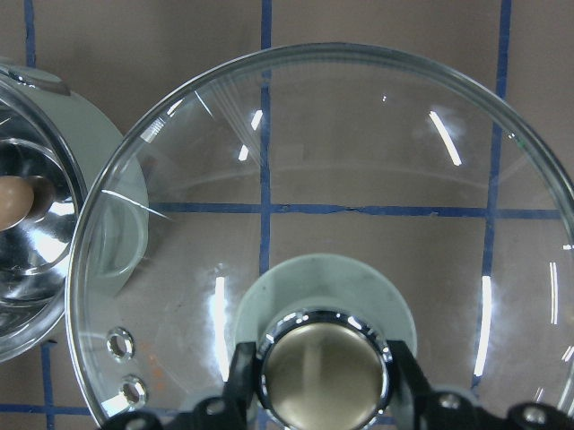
How far off is point (163, 119) from whoever took this picture?
191mm.
I need to know if point (221, 408) is closer than 200mm to the camera. (yes/no)
Yes.
nearer the camera? point (438, 372) or point (2, 181)
Point (2, 181).
Is point (46, 220) farther from the camera than point (138, 411), or is it the other way around?
Point (46, 220).
I'd like the distance from the camera to point (543, 28).
407mm.
What's the straight distance from point (543, 28) over to point (2, 181)?
532mm.
